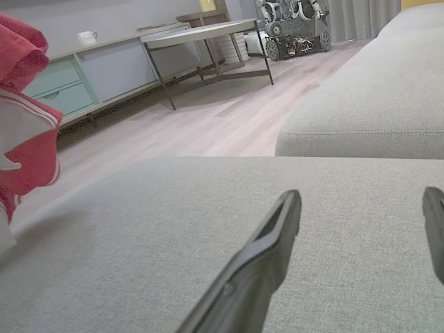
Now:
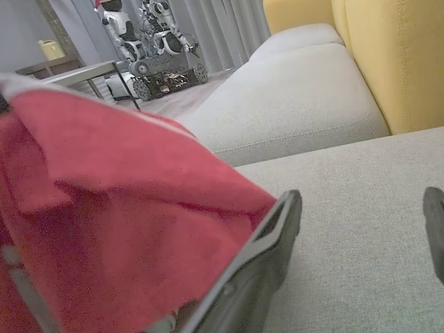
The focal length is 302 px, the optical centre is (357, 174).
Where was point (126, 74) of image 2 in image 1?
[262, 33]
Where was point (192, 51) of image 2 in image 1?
[322, 18]
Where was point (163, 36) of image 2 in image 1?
[299, 1]
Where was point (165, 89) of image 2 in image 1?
[292, 52]
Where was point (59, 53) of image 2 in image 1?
[212, 6]
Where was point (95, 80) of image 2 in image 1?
[236, 35]
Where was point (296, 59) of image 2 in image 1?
[435, 39]
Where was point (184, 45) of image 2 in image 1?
[316, 12]
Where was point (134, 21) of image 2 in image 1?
out of view
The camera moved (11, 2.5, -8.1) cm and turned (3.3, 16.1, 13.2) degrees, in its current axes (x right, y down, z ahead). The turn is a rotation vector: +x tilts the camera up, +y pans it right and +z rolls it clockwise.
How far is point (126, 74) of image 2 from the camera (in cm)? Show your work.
Same point in image 1: (262, 33)
Lens distortion: too large to triangulate
Estimated depth ≈ 300.9 cm
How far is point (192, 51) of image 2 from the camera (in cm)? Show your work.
Same point in image 1: (322, 18)
Lens distortion: small
Corrected for the turn = (322, 18) rotated by (-3.3, -16.1, -13.2) degrees = (197, 49)
Shift in x = 197 - 192 = 5 px, too small to triangulate
Estimated depth ≈ 312.8 cm
